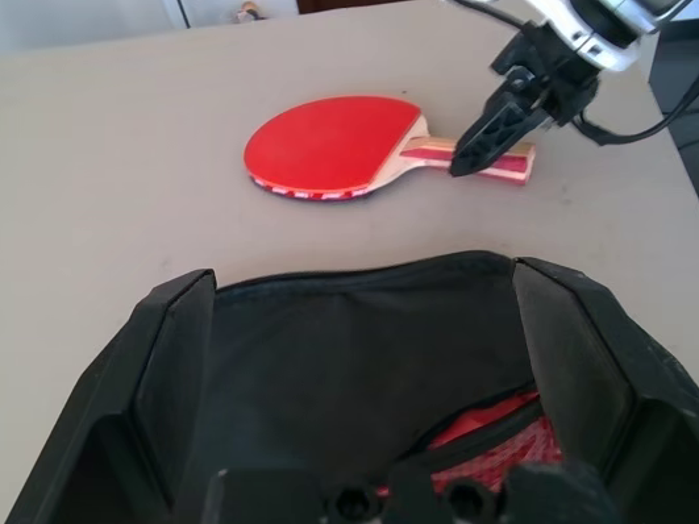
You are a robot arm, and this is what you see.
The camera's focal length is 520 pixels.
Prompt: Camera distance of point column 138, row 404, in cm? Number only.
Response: 8.0

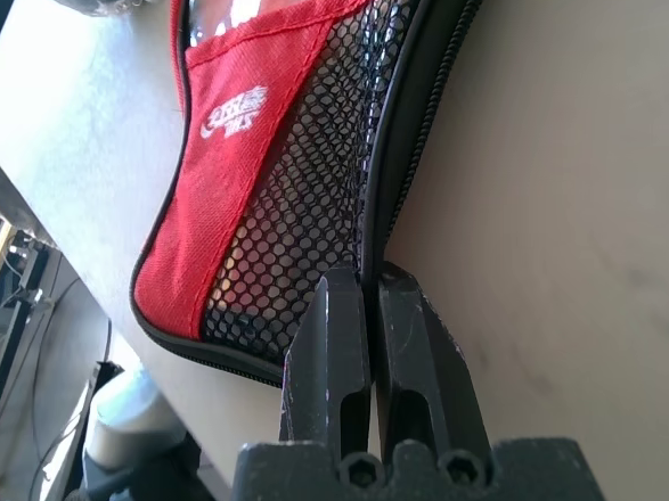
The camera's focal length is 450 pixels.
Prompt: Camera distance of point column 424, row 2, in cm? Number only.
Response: 11.8

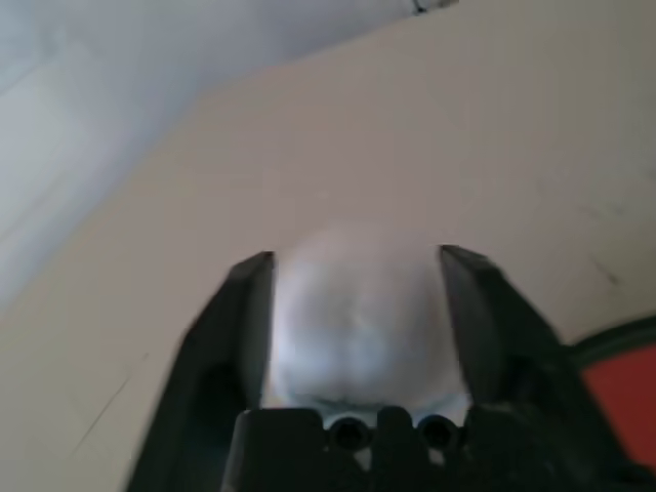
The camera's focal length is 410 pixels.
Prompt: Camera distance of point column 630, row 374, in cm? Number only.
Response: 17.9

